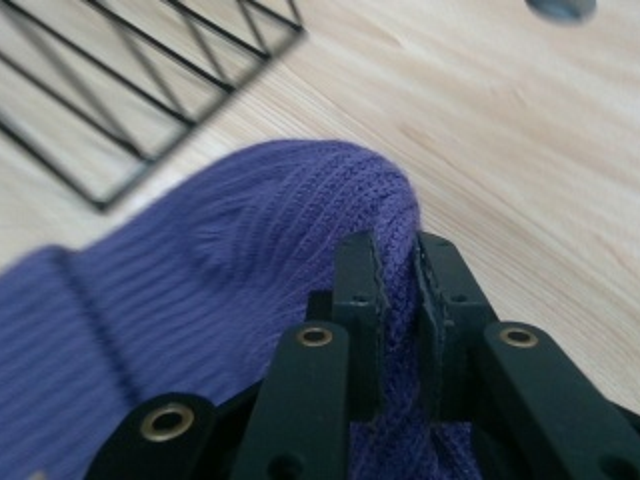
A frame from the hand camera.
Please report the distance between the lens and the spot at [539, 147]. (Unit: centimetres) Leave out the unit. 23.0
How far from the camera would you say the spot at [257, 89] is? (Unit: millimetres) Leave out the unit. 253
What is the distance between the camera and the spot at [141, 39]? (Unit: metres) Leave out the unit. 0.272
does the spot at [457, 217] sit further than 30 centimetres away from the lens no
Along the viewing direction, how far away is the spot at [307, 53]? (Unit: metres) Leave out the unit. 0.264
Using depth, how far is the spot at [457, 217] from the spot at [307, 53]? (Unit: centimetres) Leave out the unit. 13.6
